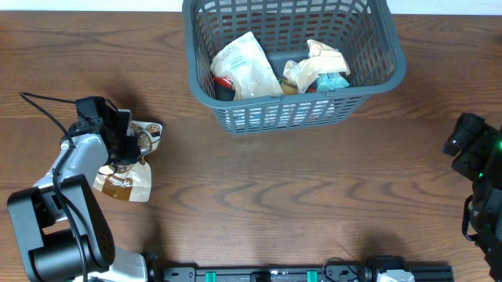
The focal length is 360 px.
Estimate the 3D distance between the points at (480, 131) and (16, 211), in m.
0.588
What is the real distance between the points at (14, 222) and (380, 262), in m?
0.620
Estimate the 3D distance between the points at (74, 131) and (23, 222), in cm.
24.2
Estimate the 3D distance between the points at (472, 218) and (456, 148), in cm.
13.6
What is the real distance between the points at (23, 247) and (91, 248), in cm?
7.9
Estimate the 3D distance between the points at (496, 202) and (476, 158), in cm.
11.2
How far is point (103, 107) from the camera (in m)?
0.734
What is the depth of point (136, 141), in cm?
82.7
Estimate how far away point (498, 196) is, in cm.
36.1
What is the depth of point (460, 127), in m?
0.475
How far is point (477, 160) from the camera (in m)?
0.461
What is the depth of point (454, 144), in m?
0.489
